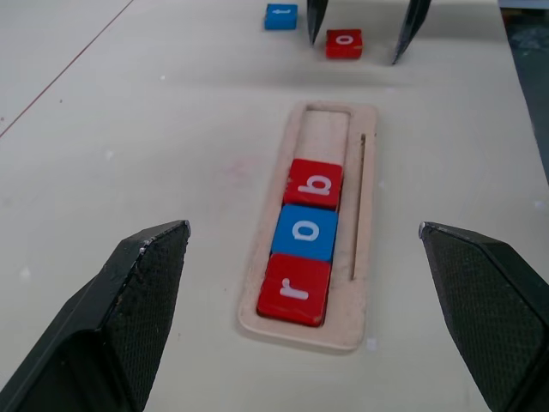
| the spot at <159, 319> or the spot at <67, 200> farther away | The spot at <67, 200> |
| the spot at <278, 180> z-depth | 20.6 cm |
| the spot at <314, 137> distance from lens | 22.6 cm |
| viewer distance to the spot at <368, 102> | 24.5 cm |
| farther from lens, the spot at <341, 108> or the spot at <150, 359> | The spot at <341, 108> |
